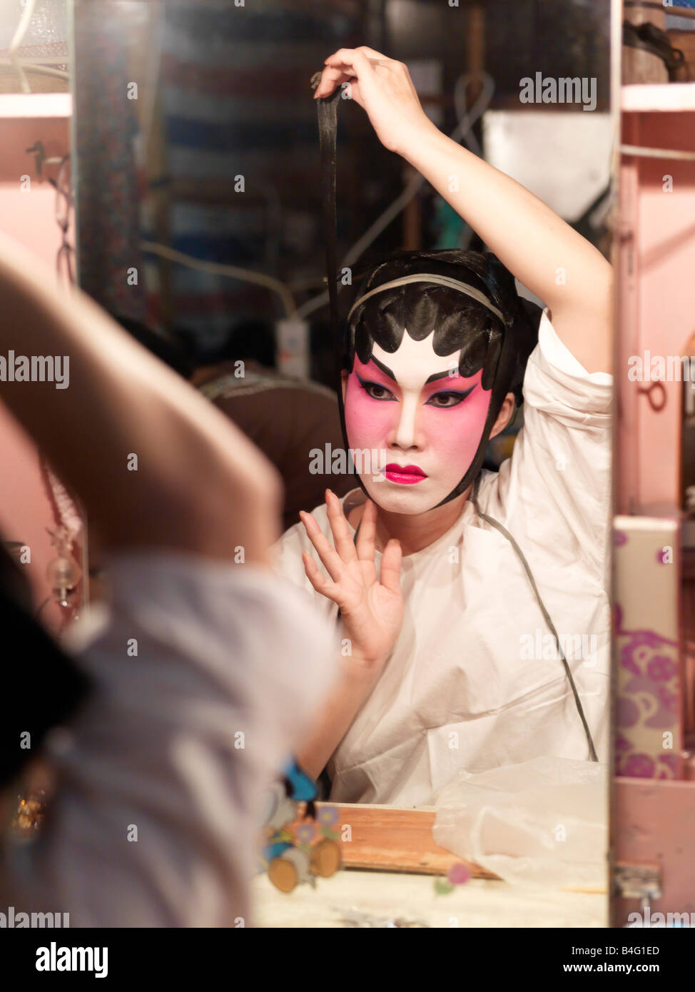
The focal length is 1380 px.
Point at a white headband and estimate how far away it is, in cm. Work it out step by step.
Pixel: (432, 280)
Endpoints: (353, 304), (499, 312)
Apparent span = √((499 − 353)² + (312 − 304)²) = 146 px
Actual span ≈ 17.9 cm
Depth = focal length × actual span / apparent span = 1380 × 17.9 / 146 = 169.2 cm
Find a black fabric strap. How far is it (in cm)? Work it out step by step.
Pixel: (329, 203)
Endpoints: (317, 73), (338, 385)
Apparent span = √((338 − 317)² + (385 − 73)²) = 313 px
Actual span ≈ 38.2 cm
Depth = focal length × actual span / apparent span = 1380 × 38.2 / 313 = 168.4 cm
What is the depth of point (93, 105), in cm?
169.8
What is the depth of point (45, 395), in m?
1.094
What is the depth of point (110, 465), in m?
1.091
